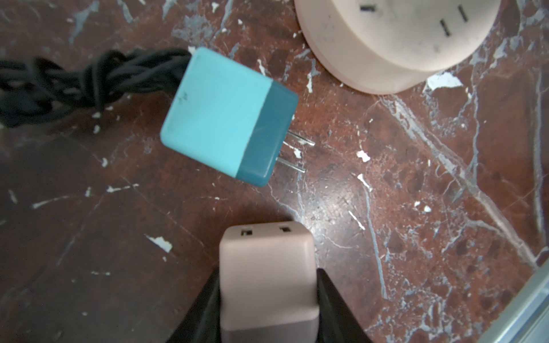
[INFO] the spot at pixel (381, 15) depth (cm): 8.3
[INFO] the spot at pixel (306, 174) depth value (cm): 10.8
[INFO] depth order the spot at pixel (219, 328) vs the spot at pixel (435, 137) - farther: spot at pixel (435, 137)
